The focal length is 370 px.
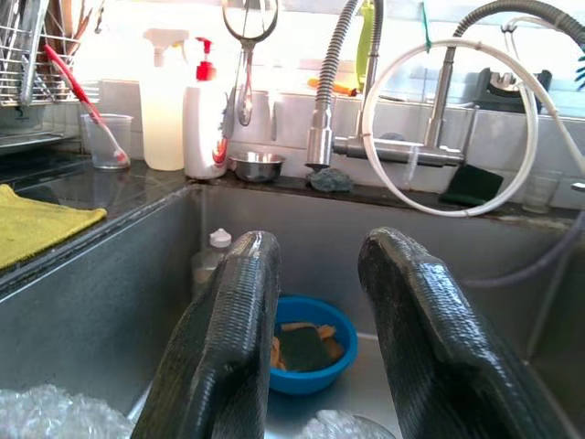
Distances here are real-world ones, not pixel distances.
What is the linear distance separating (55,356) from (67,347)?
13 millimetres

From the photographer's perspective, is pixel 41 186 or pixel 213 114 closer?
pixel 41 186

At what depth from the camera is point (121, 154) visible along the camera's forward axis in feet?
1.844

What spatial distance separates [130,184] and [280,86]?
26.7 centimetres

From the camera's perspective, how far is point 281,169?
1.860 ft

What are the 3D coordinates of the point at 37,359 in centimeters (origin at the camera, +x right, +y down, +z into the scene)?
(-19.2, 10.6, 26.9)

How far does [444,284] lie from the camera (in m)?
0.066

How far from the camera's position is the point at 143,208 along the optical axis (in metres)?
0.413

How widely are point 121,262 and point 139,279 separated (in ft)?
0.143

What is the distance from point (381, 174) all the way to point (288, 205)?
141mm

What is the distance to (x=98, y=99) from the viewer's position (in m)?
0.579

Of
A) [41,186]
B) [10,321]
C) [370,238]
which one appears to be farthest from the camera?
[41,186]

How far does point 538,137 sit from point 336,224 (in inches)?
12.25

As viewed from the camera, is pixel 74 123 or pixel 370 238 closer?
pixel 370 238

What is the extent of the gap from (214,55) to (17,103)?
10.07 inches

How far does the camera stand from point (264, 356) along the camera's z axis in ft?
0.215

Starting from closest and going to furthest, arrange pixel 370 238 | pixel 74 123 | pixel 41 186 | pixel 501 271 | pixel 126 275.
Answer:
1. pixel 370 238
2. pixel 126 275
3. pixel 41 186
4. pixel 501 271
5. pixel 74 123

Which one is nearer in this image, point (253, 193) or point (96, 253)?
point (96, 253)

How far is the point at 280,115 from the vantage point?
567 millimetres

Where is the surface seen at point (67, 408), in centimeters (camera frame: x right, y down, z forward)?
(-8.9, 7.4, 14.0)

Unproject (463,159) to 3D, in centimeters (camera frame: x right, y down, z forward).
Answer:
(23.0, -7.9, 49.9)

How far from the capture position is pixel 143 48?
55.3 cm

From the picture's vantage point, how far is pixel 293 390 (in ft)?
1.485
